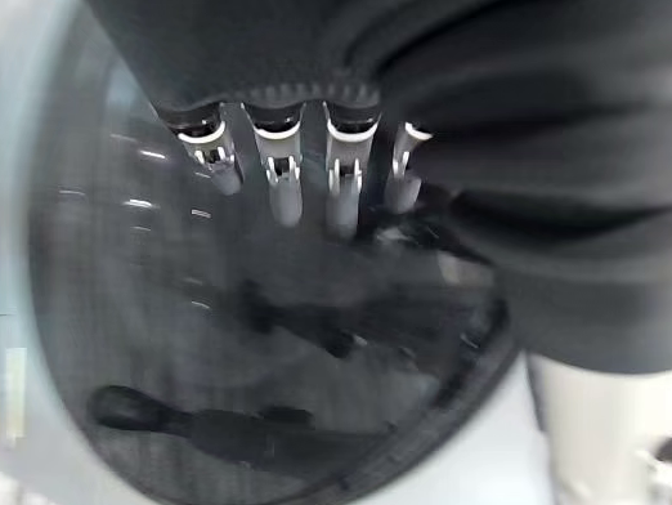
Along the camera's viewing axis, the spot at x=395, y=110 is seven centimetres out.
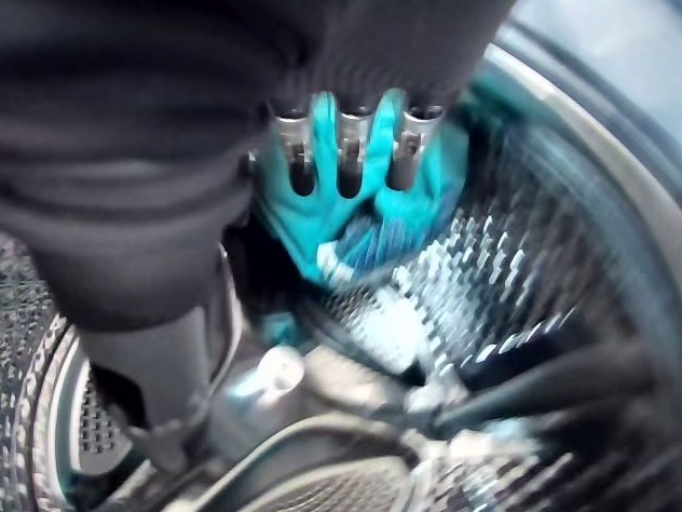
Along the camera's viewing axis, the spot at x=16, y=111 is five centimetres out.
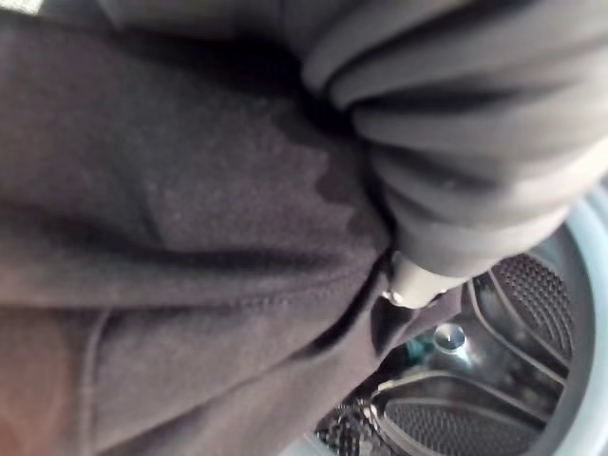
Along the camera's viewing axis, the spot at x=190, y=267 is six centimetres out.
